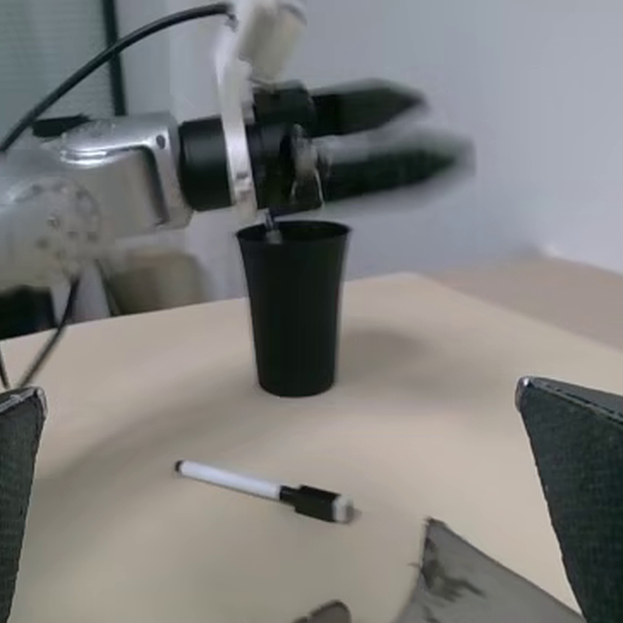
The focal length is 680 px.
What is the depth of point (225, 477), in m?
0.39
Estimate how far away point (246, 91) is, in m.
0.34
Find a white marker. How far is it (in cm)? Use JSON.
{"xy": [321, 505], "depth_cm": 35.3}
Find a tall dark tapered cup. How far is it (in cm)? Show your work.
Pixel: (290, 352)
Edge pixels: (250, 315), (339, 302)
Apparent size = √((339 - 250)² + (315 - 302)²) = 90 px
Real size ≈ 6.4 cm
Distance = focal length × real size / apparent size = 680 × 6.4 / 90 = 48.4 cm
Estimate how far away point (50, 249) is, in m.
0.33
